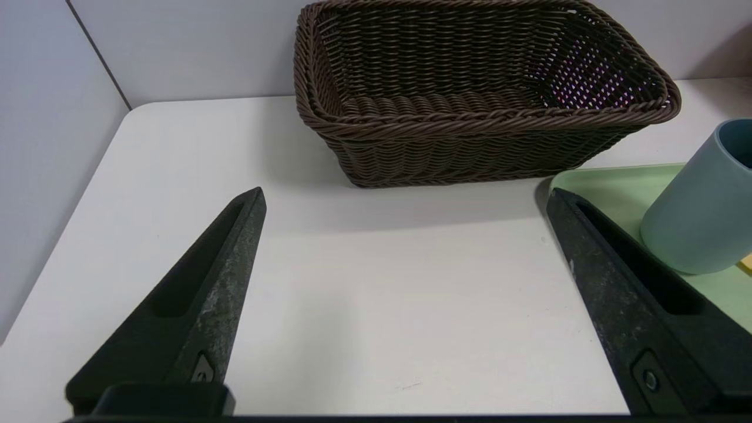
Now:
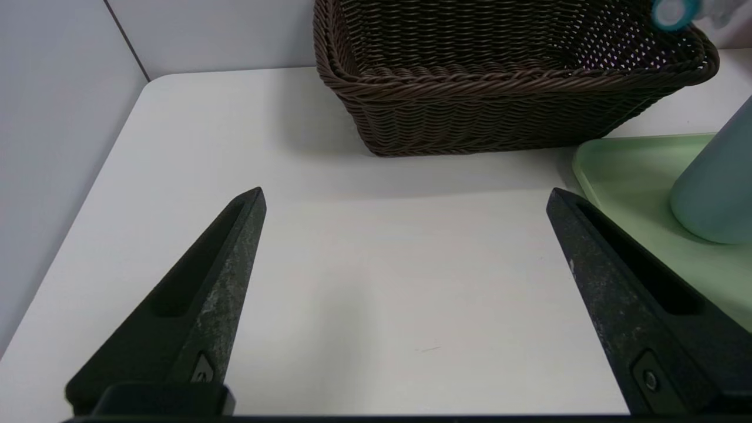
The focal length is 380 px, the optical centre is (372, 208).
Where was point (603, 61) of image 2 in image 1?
[576, 93]
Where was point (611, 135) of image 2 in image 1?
[584, 166]
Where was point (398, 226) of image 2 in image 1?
[379, 259]
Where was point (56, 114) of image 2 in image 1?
[32, 149]
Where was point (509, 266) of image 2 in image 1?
[489, 299]
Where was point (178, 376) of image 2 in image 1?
on the gripper
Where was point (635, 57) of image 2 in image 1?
[606, 92]
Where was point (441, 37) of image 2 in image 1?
[421, 68]
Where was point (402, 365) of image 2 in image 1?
[383, 403]
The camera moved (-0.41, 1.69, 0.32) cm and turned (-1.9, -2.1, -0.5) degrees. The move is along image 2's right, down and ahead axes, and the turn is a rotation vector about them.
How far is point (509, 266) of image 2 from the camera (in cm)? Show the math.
Match in image 1: (489, 299)
Lens distortion: small
Corrected for the turn = (489, 299) rotated by (1.9, 2.1, 0.5) degrees = (503, 288)
Parallax in y = 288 - 266 = 22 px
Pixels from centre = 288 - 208 = 80 px
Depth = (focal length · move down - pixels from centre · move ahead) / parallax = (380 · 1.69 - 80 · 0.32) / 22 = (642.2 - 25.6) / 22 = 616.6 / 22 = 28.0 cm
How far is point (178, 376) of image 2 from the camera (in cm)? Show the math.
Match in image 1: it moves with the camera, so can't triangulate
Depth ≈ 6.4 cm
